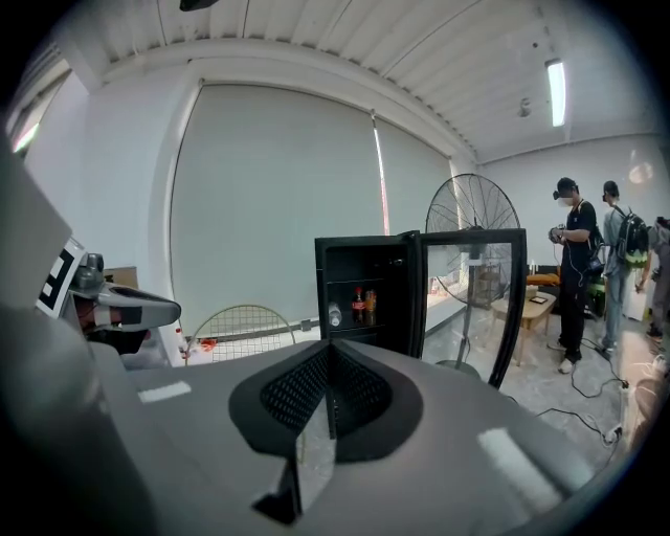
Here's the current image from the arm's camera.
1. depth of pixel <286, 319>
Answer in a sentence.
I'd estimate 112.5 centimeters.
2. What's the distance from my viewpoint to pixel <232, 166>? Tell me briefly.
92.5 centimeters from the camera.
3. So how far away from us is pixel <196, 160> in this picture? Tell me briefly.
Estimated at 80.9 centimeters.
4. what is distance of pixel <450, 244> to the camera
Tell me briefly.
47.3 centimeters.
